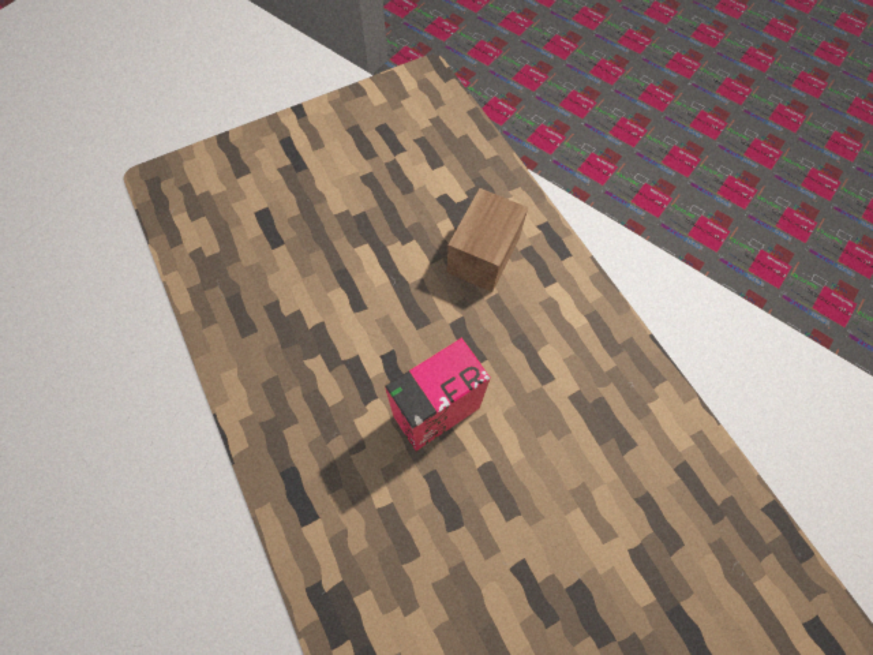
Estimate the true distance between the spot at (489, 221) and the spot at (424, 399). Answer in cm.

~11.9cm.

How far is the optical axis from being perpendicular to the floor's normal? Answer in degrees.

~67 deg.

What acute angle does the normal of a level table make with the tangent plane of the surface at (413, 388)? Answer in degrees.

~90 deg.

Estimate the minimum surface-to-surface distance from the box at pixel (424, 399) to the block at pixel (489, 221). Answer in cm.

~5.7cm.

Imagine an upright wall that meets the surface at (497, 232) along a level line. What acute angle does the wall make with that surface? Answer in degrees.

~90 deg.

